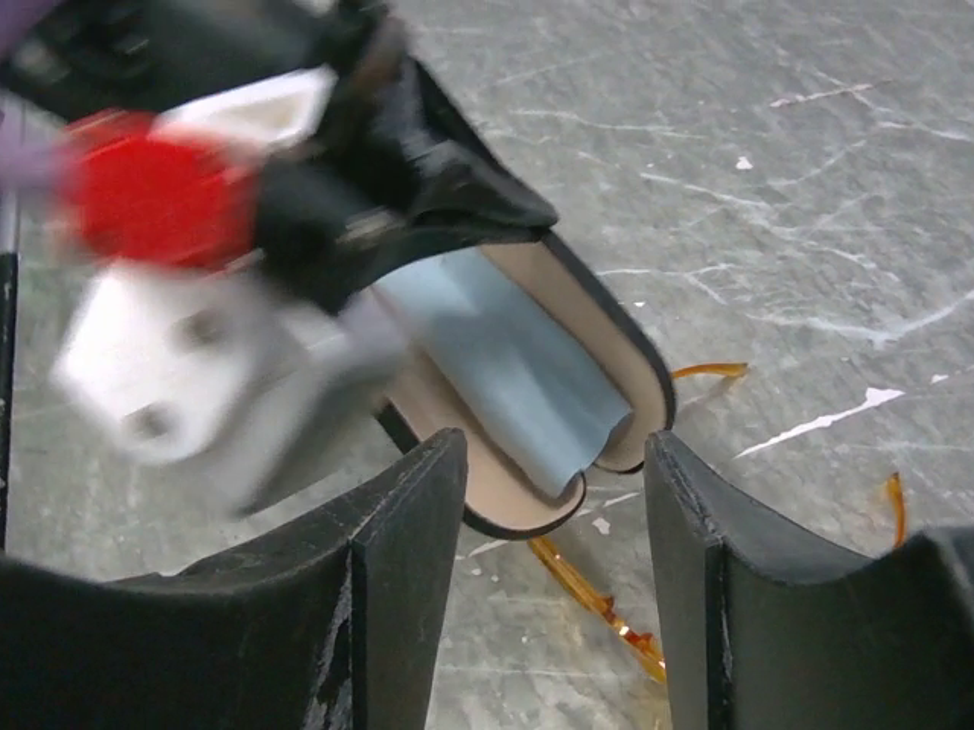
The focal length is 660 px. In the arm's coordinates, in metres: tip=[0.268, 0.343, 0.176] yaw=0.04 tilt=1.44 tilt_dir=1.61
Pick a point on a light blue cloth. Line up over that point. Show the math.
Light blue cloth: pixel (534, 388)
Spot straight below the gripper: (560, 606)
Error right in the image ≈ -0.011 m
Error up in the image ≈ 0.064 m
Image right, in the arm's axes = (cos(yaw), sin(yaw)) = (cos(0.04), sin(0.04)) = (0.999, 0.040)
Image up, in the arm's axes = (-sin(yaw), cos(yaw)) = (-0.040, 0.999)
Move = error right · image right + error up · image up = -0.011 · (0.999, 0.040) + 0.064 · (-0.040, 0.999) = (-0.014, 0.063) m
New position = tip + move = (0.268, 0.343) + (-0.014, 0.063) = (0.254, 0.406) m
Length of the move = √((-0.014)² + 0.063²) = 0.065 m
Already lined up (within 0.02 m)? 0.065 ≥ 0.02, so no
